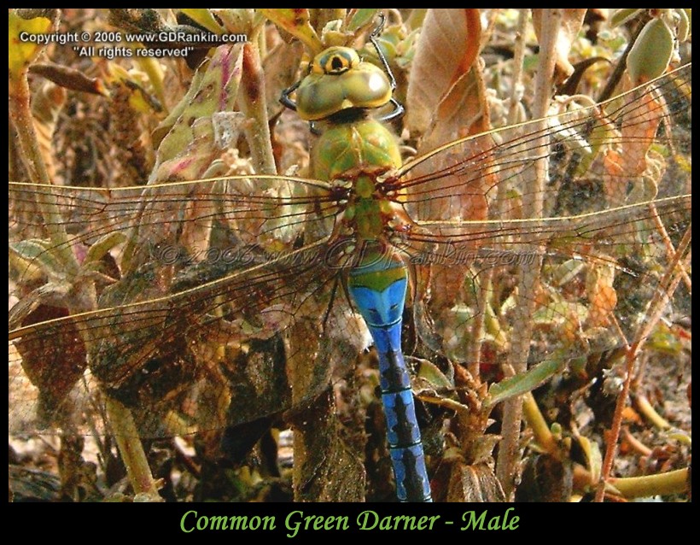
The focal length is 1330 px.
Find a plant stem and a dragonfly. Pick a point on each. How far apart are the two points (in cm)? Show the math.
Plant stem: at (533, 266), depth ≈ 13.8 cm
Dragonfly: at (341, 267), depth ≈ 13.5 cm
Gap in the image plane ≈ 2.0 cm
Depth gap = 13.8 - 13.5 = 0.3 cm
Distance = √(gap in the image plane² + depth gap²) = √(2.0² + 0.3²) = 2.0 cm
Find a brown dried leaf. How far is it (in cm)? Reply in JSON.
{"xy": [442, 67], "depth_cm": 14.4}
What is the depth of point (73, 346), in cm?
13.0
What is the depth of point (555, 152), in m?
0.14
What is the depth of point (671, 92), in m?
0.14
